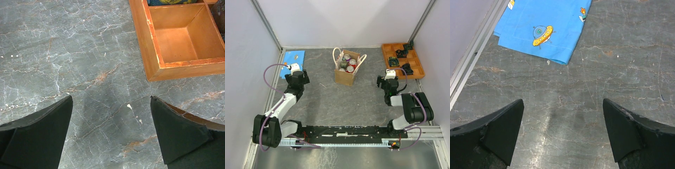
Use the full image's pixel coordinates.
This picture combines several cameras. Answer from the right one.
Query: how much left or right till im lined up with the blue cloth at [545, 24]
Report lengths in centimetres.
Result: left: 3.8 cm
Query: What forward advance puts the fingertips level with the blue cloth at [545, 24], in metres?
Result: 0.206 m
